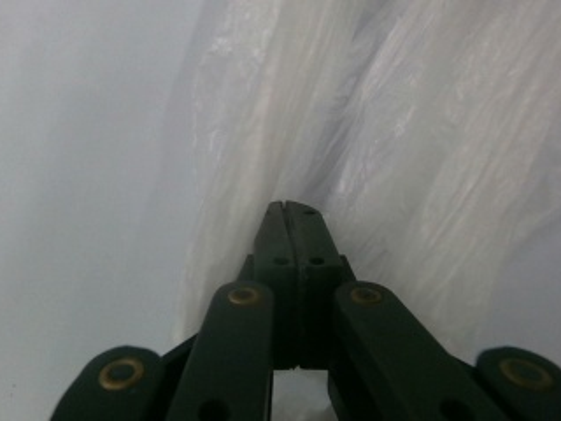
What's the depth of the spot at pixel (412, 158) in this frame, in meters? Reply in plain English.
From where the picture was taken, the spot at pixel (412, 158) is about 0.101 m away.
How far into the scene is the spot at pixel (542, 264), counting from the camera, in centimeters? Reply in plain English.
Measured from the camera, the spot at pixel (542, 264) is 10.2 cm away.
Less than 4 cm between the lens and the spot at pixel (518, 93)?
No
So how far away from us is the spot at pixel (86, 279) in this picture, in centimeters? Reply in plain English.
The camera is separated from the spot at pixel (86, 279) by 12.3 cm.
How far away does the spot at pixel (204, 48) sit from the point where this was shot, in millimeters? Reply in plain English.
The depth of the spot at pixel (204, 48) is 116 mm.
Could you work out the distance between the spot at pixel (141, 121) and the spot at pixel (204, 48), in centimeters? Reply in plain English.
The real-world distance between the spot at pixel (141, 121) and the spot at pixel (204, 48) is approximately 3.3 cm.
